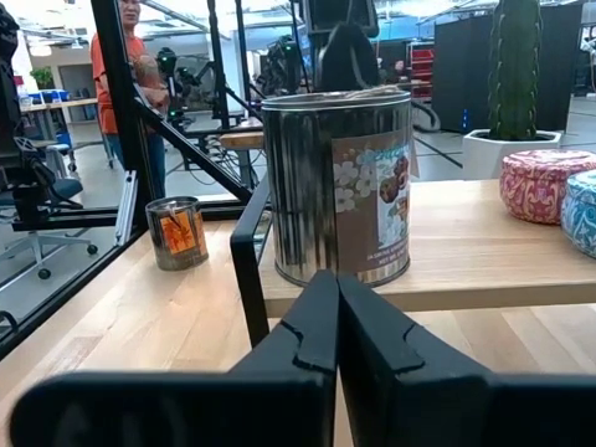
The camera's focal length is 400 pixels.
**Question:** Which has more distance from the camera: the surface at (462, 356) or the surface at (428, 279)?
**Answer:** surface at (428, 279)

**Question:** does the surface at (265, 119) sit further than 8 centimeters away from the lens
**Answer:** yep

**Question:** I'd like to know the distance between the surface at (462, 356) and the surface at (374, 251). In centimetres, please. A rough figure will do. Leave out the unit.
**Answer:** 13

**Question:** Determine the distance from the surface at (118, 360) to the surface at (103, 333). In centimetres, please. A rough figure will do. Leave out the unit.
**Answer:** 6

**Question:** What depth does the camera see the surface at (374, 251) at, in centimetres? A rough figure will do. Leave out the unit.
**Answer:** 19

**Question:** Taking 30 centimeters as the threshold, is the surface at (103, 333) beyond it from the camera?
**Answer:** yep

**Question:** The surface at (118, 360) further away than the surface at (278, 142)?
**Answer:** yep

